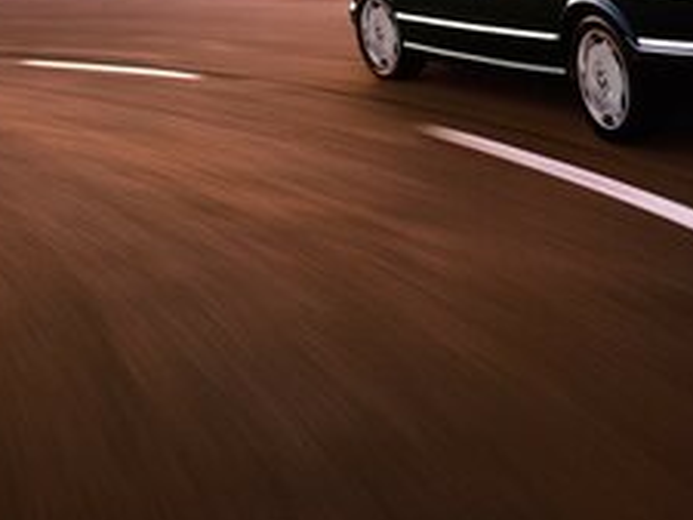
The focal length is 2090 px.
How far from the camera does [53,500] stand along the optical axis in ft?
16.8

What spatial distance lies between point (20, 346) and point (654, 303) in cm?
209

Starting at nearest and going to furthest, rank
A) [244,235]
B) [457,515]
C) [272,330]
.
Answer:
[457,515], [272,330], [244,235]

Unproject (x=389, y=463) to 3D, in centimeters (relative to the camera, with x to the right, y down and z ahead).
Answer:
(11, 51, 533)

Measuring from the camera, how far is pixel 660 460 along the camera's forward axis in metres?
5.23

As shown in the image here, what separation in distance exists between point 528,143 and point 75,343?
423cm

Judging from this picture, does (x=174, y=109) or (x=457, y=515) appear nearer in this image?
(x=457, y=515)

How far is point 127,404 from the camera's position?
601cm

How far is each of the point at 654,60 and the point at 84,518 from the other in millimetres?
5783

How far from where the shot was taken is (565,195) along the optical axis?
9016 millimetres

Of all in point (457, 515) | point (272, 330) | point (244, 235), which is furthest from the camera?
point (244, 235)

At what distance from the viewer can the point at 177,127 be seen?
11.9 metres

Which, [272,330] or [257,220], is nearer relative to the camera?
[272,330]

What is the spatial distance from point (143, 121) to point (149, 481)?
23.7ft

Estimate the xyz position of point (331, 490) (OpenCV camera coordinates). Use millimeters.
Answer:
(-38, 558, 5110)

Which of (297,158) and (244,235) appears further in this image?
(297,158)

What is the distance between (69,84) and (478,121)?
4.27 m

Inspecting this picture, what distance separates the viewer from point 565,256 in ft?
25.5

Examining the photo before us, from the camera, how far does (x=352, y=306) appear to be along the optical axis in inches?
283

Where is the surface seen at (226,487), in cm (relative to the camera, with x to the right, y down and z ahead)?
(-30, 56, 517)

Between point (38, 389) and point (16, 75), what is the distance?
9.78 m

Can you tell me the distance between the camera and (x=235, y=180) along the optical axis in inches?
393

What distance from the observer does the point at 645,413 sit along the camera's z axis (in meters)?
5.66
